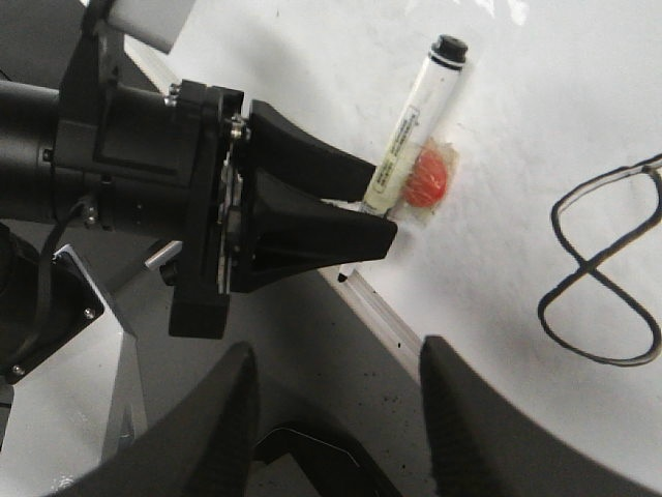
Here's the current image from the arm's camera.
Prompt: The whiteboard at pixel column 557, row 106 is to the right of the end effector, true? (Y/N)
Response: Y

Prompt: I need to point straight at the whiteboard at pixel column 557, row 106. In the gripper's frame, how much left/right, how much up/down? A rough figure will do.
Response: 9 cm right, then 5 cm up

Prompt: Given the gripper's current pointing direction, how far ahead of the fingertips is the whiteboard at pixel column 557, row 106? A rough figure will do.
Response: 11 cm

